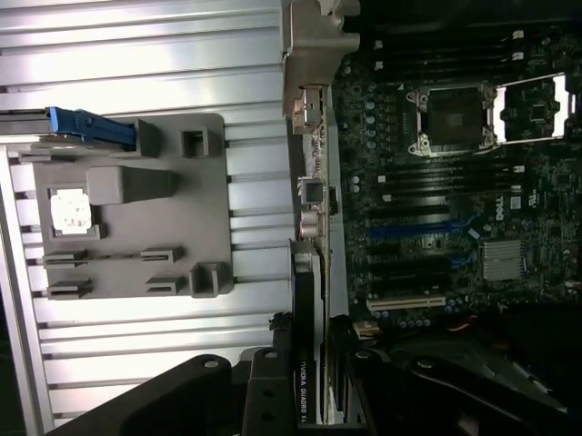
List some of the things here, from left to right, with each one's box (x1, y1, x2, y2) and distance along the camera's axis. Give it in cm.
silver square processor: [50, 188, 93, 235], 39.4 cm
green computer motherboard: [332, 26, 582, 330], 38.9 cm

